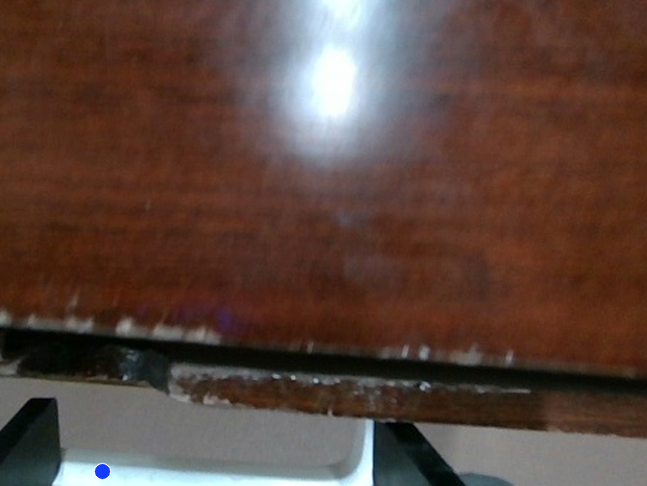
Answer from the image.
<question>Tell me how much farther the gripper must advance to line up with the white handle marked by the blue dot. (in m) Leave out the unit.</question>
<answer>0.067</answer>
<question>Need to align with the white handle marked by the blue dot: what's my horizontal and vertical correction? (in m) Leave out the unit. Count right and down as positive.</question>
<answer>(-0.056, 0.051)</answer>
